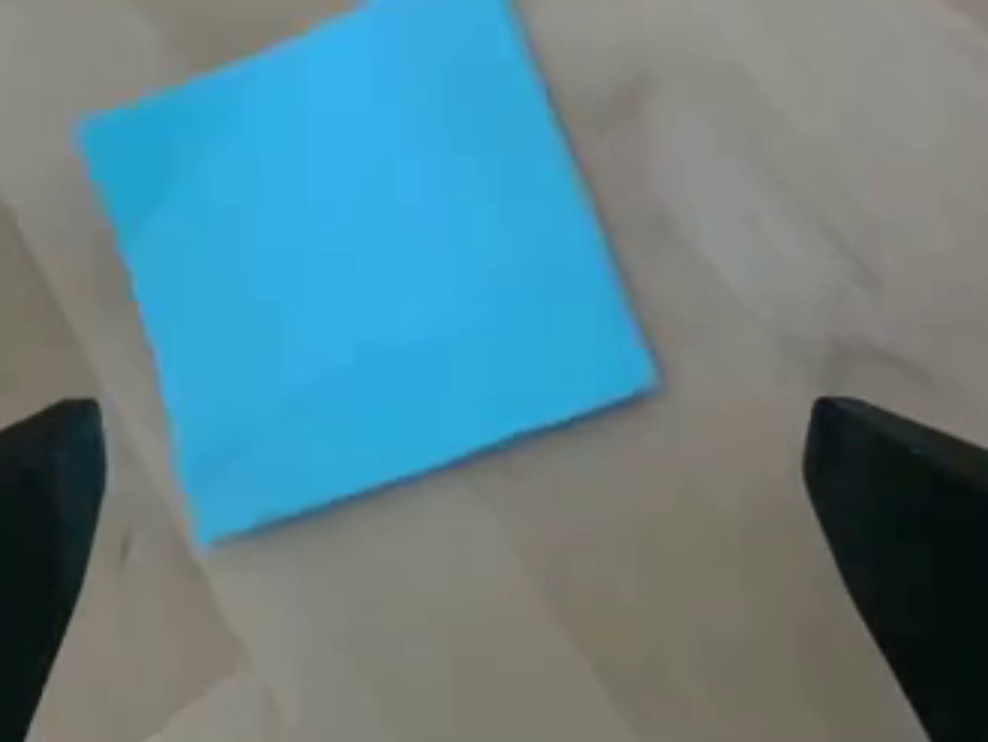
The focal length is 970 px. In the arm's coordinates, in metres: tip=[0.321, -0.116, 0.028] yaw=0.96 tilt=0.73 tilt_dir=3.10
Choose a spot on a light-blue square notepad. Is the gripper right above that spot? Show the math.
Light-blue square notepad: at (391, 322)
Going straight down, the gripper lands at: (534, 448)
Error right in the picture ~ -0.020 m
Error up in the picture ~ 0.019 m
Picture right, in the arm's axes = (cos(yaw), sin(yaw)) = (cos(0.96), sin(0.96)) = (0.574, 0.819)
Picture up, in the arm's axes = (-sin(yaw), cos(yaw)) = (-0.819, 0.574)
Move = error right * picture right + error up * picture up = -0.020 * (0.574, 0.819) + 0.019 * (-0.819, 0.574) = (-0.027, -0.005) m
New position = tip + move = (0.321, -0.116) + (-0.027, -0.005) = (0.294, -0.121) m
Length of the move = sqrt((-0.027)**2 + (-0.005)**2) = 0.027 m
Lined up (within 0.02 m)? 0.027 >= 0.02, so no
